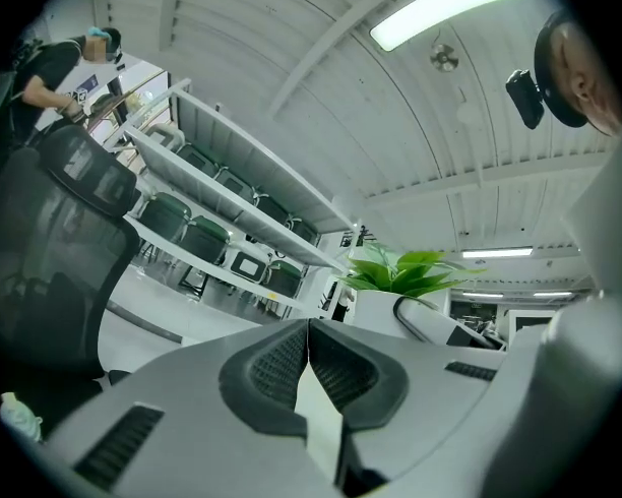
Estimate the distance that separates pixel x=425, y=162 and pixel x=216, y=147. Answer in m. A rough figure will do. Digits only.
2.3
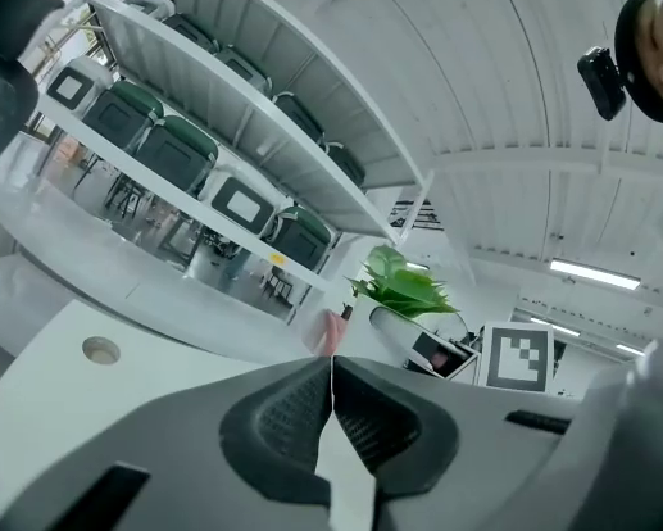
Estimate the distance that separates pixel x=330, y=123 and pixel x=503, y=299. Answer in m. A rough figure will do. Digits only.
4.6
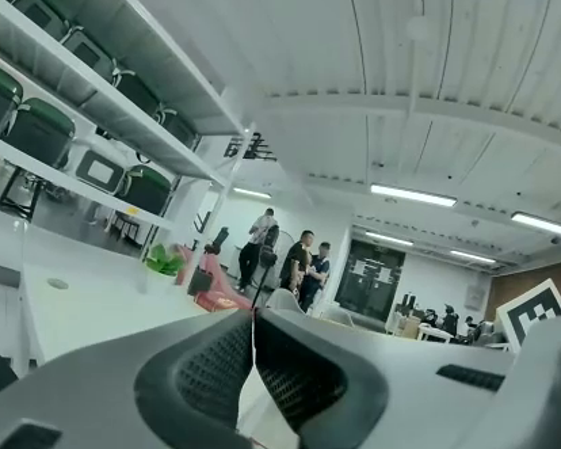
Estimate the distance that separates pixel x=373, y=200 and pixel x=325, y=102. Answer in m. A rough figure will do. Digits only.
2.8
